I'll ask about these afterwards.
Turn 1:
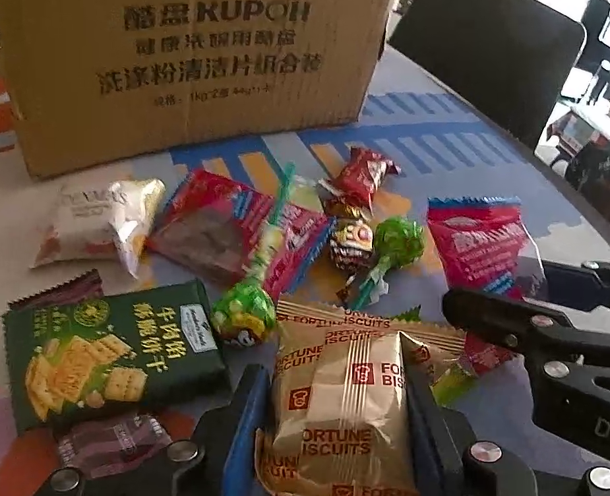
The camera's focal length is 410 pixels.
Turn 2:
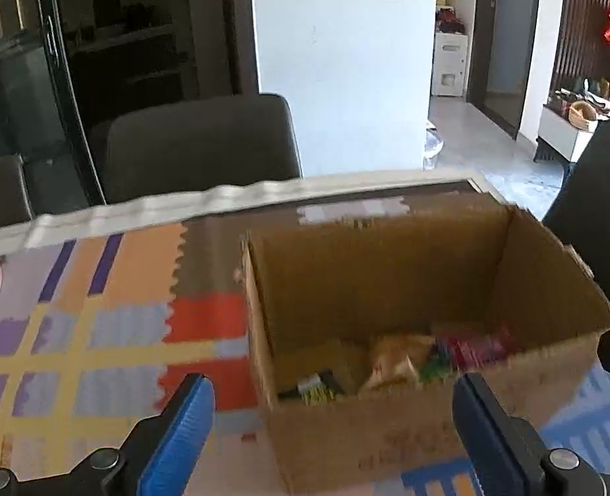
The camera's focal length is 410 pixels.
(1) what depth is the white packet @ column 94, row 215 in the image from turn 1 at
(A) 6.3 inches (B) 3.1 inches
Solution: (A)
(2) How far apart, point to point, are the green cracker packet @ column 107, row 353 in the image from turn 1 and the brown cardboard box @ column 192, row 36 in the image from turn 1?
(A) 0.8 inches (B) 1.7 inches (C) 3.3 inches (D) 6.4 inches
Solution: (D)
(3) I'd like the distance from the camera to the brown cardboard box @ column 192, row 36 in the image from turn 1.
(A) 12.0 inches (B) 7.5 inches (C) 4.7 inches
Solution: (B)
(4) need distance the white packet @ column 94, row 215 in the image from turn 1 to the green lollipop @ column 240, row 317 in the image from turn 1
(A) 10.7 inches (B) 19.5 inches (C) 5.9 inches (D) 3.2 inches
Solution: (D)
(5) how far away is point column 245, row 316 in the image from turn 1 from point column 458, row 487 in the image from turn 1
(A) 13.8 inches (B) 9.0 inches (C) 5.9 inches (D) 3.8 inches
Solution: (D)
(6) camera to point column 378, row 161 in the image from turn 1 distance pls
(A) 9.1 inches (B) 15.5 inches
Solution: (A)
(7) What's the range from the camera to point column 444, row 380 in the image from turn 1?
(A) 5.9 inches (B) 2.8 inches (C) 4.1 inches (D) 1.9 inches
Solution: (A)
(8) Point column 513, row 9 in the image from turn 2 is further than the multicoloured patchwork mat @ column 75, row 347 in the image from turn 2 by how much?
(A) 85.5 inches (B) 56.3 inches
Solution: (A)
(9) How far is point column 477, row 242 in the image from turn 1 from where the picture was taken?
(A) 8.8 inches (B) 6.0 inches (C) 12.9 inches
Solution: (B)
